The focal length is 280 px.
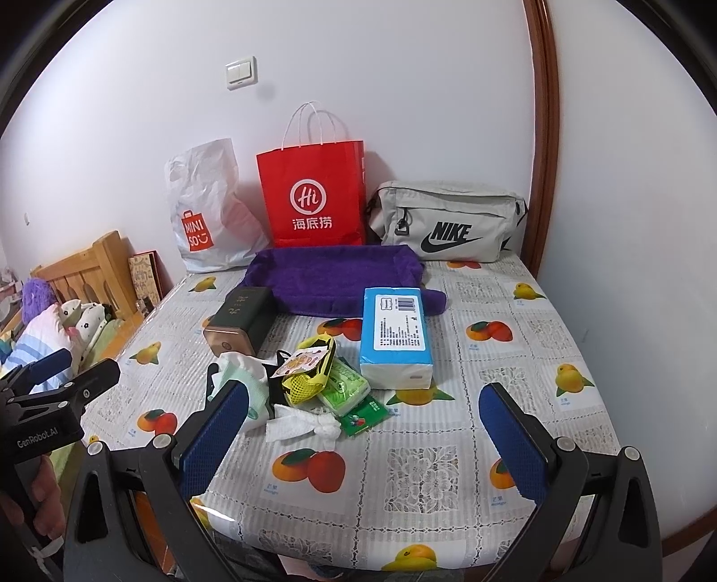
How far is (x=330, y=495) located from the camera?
0.237 meters

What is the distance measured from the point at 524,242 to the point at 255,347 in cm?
77.5

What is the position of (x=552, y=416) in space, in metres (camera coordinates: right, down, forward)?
(0.249, 0.148, 0.282)

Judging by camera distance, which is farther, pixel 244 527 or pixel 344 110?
pixel 344 110

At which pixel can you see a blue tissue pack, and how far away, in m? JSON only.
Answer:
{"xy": [394, 335], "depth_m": 0.351}

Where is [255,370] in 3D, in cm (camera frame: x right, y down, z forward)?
(-14.2, 8.6, 33.5)

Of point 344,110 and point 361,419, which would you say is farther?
point 344,110

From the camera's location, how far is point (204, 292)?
0.570m

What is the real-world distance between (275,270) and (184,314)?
236 millimetres

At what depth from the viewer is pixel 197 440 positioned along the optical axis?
6.5 cm

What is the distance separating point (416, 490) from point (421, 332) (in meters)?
0.197

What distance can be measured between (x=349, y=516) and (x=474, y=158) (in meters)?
0.779

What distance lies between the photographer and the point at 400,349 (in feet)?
1.091

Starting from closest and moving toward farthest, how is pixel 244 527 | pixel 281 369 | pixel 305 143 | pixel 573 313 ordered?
1. pixel 244 527
2. pixel 281 369
3. pixel 573 313
4. pixel 305 143

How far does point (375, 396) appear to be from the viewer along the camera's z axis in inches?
13.55

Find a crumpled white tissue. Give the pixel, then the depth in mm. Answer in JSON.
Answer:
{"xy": [300, 423], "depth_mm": 298}

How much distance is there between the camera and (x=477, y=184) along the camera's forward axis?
59.5cm

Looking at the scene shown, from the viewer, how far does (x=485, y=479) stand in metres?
0.235

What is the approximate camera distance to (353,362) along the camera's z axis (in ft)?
1.291

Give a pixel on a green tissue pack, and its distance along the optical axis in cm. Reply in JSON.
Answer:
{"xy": [347, 387], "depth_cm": 31.4}
